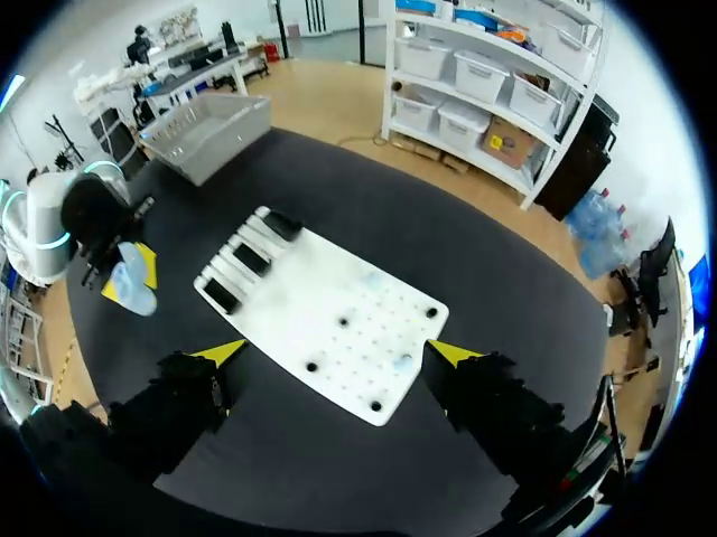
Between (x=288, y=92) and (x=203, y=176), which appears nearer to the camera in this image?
(x=203, y=176)

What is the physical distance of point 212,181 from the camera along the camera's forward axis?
1.274 feet

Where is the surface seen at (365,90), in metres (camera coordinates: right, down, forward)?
(0.231, -1.863, 2.080)

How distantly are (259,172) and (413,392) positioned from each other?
41.5 centimetres

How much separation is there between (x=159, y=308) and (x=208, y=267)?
11.0 centimetres

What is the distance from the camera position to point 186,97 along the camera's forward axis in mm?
1047

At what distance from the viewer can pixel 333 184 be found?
1.197ft

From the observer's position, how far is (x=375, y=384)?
225 millimetres

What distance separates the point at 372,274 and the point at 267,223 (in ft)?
0.490

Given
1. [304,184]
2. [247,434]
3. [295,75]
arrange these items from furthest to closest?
[295,75] > [304,184] > [247,434]

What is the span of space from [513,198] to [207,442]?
1.896 metres

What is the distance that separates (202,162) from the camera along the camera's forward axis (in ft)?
1.177

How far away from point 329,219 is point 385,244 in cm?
8.6

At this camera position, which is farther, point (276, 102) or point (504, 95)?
point (276, 102)

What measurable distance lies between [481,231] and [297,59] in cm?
439.0

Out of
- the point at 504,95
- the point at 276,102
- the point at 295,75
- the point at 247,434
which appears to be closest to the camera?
the point at 247,434

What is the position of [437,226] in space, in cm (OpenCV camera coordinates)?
(13.3, -5.0, 31.9)

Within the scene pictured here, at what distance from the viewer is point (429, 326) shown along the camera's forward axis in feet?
0.821

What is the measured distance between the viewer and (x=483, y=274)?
28.2 cm

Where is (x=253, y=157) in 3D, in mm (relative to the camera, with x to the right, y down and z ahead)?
(-180, -206, 413)

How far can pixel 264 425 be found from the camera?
0.683 ft

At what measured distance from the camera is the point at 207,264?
11.97 inches

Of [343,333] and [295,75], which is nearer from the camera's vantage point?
[343,333]
